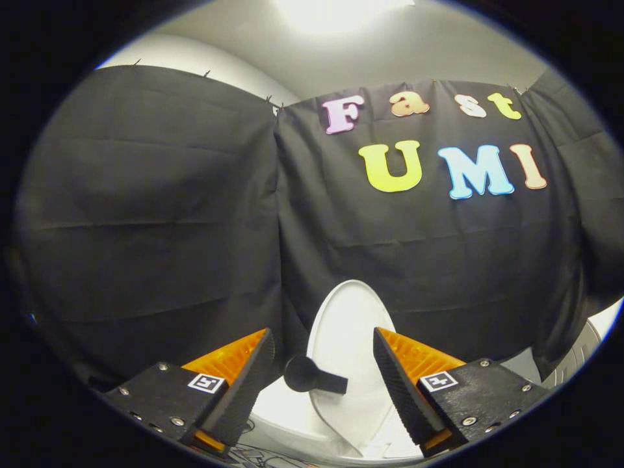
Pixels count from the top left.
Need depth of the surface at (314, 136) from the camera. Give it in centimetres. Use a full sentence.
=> From where the picture was taken, the surface at (314, 136) is about 121.0 cm away.
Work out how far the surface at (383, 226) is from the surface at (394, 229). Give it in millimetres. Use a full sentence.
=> Measured in 3D, the distance from the surface at (383, 226) to the surface at (394, 229) is 61 mm.
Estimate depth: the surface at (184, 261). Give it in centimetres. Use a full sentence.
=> From the lens, the surface at (184, 261) is about 70.0 cm away.
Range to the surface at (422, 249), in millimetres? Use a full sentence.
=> The surface at (422, 249) has a depth from the camera of 905 mm.
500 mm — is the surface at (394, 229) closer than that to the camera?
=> No.
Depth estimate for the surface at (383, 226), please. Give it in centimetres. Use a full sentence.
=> The camera is separated from the surface at (383, 226) by 99.8 cm.
